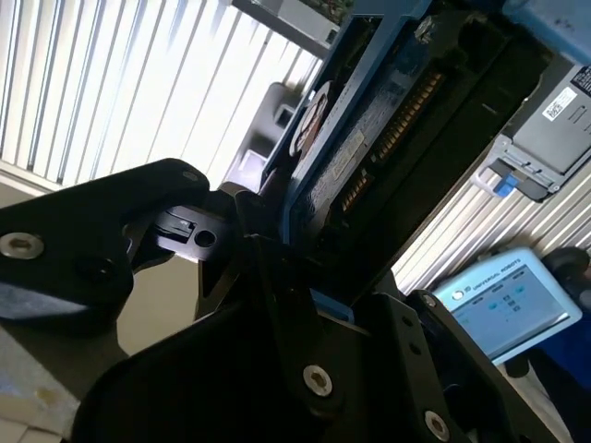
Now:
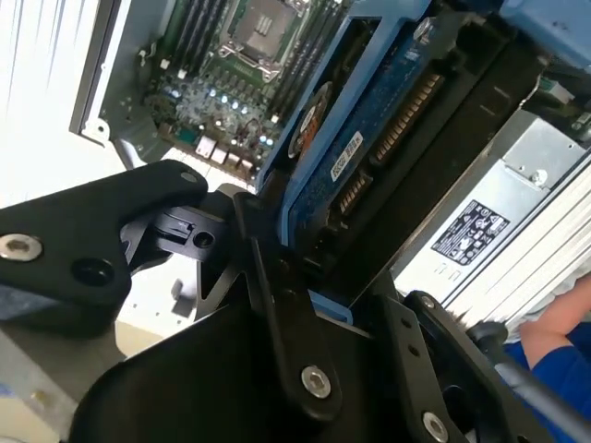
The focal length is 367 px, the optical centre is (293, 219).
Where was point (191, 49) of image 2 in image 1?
out of view
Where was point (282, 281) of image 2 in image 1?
on the gripper
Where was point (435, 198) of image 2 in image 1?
on the gripper
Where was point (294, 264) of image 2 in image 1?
on the gripper
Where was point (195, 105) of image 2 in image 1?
out of view
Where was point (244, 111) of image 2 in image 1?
out of view
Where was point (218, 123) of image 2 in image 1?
out of view
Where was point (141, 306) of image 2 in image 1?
hidden
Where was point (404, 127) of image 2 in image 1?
moved
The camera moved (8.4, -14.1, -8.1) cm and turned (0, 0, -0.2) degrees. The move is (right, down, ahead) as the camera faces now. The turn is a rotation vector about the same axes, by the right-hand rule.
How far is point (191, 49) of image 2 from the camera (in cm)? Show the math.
Match in image 1: out of view, so can't triangulate
Estimated depth ≈ 41.6 cm
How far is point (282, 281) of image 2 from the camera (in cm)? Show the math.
Match in image 1: it moves with the camera, so can't triangulate
Estimated depth ≈ 8.8 cm
